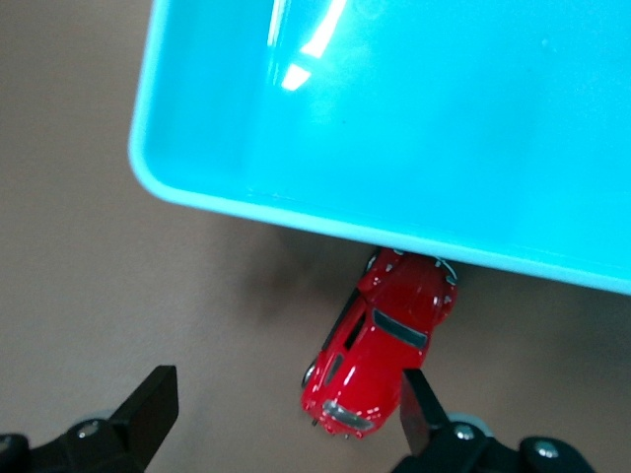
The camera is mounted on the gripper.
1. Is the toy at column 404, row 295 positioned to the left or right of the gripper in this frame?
Right, as far as I can tell.
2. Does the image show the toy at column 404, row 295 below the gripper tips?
No.
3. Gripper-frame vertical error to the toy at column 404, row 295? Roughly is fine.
You'd move 3 centimeters up.
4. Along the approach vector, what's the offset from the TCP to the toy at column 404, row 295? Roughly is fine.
3 centimeters in the pointing direction.
